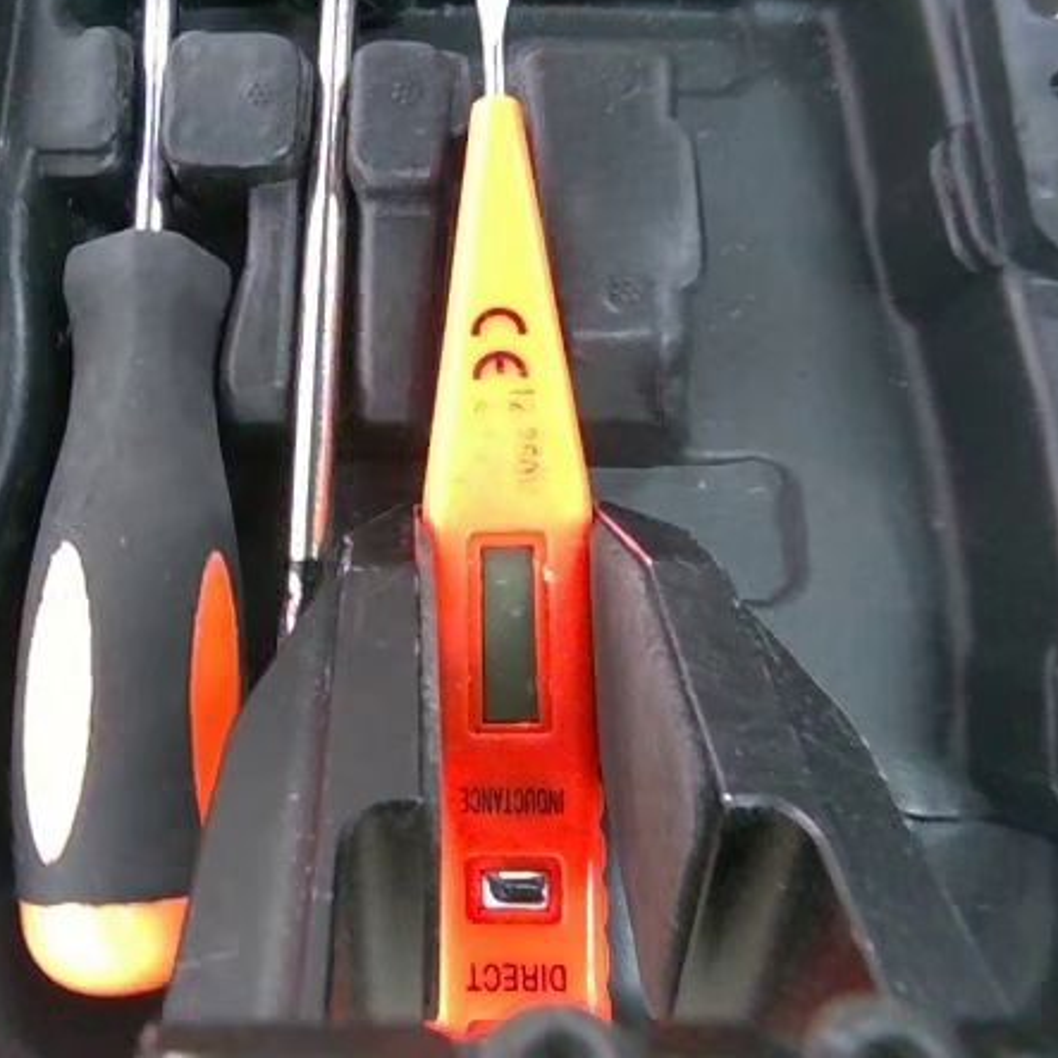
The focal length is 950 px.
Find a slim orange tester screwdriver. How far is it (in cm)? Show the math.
Position in the image: (490, 345)
Endpoints: (423, 521), (590, 518)
Apparent size = √((590 − 423)² + (521 − 518)²) = 167 px
Real size ≈ 1.6 cm
Distance from the camera = focal length × real size / apparent size = 950 × 1.6 / 167 = 9.1 cm
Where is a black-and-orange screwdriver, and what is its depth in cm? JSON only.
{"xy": [122, 629], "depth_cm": 9.7}
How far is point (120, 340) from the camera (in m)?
0.107
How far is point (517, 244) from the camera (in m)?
0.099
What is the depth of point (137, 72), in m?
0.120
